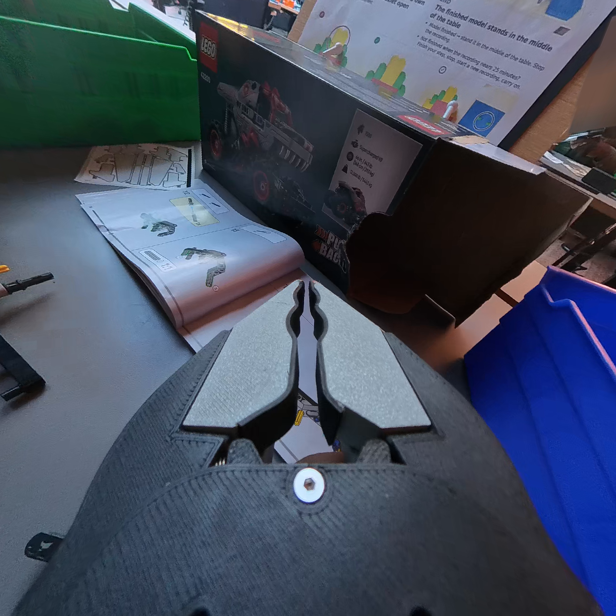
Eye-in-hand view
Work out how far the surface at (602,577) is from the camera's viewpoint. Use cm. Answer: Around 10.4 cm
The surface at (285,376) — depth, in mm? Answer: Around 78 mm
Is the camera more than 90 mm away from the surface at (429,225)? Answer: Yes
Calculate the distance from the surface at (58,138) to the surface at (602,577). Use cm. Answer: Around 52.3 cm
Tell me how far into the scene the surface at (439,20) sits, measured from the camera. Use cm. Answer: Around 25.9 cm
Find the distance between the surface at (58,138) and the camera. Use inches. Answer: Around 11.2 in
